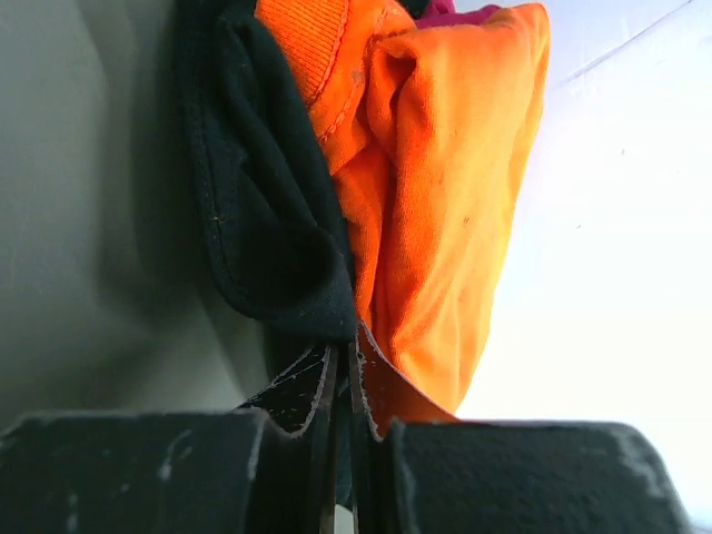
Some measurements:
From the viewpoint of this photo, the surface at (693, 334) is 0.43 m away.
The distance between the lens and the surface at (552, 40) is 0.34 m.
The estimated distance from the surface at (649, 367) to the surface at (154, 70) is 0.53 m.
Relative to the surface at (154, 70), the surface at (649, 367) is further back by 0.35 m.
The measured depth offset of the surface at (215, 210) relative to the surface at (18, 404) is 0.02 m.
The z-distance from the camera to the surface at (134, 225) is 0.11 m.
